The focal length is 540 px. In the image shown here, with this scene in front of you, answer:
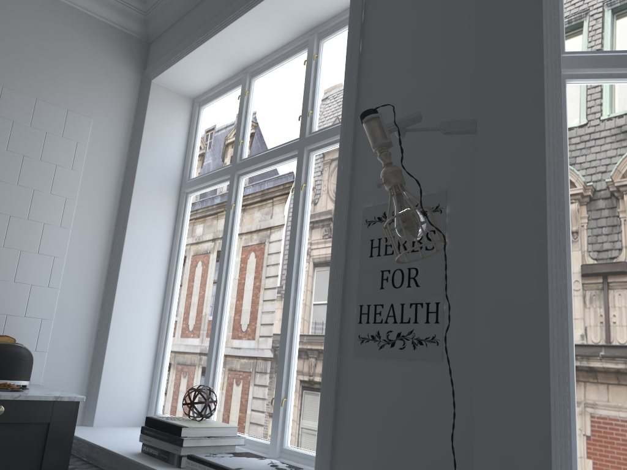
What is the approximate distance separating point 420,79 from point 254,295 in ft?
4.57

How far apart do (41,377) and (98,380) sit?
283 millimetres

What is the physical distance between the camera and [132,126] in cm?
332

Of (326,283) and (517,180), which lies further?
(326,283)

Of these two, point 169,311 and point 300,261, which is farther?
point 169,311

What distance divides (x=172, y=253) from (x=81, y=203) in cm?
58

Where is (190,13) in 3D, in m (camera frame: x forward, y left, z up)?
(3.11, 0.71, 1.27)

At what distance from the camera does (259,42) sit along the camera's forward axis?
286 centimetres

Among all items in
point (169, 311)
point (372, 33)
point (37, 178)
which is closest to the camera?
point (372, 33)

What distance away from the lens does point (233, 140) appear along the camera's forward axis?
313cm

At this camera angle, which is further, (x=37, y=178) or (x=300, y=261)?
(x=37, y=178)

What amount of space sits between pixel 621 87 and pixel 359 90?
0.84 m

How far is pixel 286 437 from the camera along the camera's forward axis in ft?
7.36

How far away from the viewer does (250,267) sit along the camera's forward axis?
2.72m

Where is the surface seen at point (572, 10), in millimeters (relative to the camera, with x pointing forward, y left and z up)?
(1834, -874, 758)

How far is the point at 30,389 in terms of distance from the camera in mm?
2481

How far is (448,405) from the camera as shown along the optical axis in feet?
4.40

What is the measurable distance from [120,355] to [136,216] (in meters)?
0.79

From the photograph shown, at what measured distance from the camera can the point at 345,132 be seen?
6.11 ft

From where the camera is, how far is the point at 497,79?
1.14 metres

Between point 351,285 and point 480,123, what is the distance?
0.71 meters

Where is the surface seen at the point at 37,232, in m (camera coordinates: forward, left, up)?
(2.88, 1.47, 0.01)

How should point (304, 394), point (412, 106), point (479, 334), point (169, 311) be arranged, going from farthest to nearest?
point (169, 311), point (304, 394), point (412, 106), point (479, 334)
